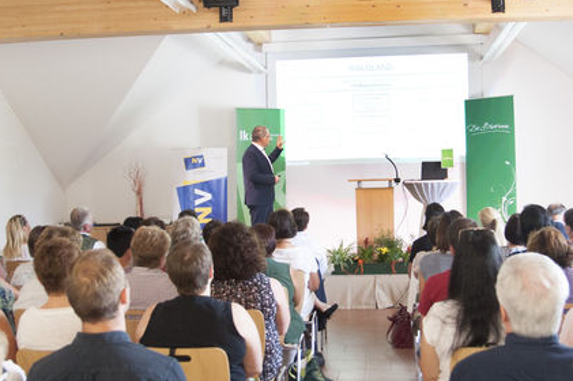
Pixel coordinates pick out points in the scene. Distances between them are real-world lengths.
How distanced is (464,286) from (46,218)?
8278mm

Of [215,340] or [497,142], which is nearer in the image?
[215,340]

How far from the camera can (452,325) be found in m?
2.47

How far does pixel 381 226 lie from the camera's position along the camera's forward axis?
313 inches

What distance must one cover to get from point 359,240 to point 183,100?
3.91 metres

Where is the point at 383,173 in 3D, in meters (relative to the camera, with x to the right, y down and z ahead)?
(1.40, -0.25, 9.73)

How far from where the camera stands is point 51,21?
6.17 m

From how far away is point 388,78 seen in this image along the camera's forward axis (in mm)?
9173

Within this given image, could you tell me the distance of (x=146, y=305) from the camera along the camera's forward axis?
3.40 metres

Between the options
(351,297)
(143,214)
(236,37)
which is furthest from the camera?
(143,214)

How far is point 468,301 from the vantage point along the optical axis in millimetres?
2452

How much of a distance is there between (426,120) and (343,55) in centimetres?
168

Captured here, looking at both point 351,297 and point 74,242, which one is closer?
point 74,242

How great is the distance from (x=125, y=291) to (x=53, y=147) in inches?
310

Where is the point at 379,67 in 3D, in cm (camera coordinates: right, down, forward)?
(128, -170, 919)

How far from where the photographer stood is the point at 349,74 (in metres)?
9.31

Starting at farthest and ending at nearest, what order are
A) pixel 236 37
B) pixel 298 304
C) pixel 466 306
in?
1. pixel 236 37
2. pixel 298 304
3. pixel 466 306

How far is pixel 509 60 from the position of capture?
9544 mm

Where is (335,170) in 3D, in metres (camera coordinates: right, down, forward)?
(0.74, -0.30, 10.08)

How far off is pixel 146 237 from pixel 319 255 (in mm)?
2119

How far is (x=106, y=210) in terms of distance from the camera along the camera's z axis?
10441 mm

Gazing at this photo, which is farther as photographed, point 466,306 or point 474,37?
point 474,37

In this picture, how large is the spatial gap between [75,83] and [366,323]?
460cm
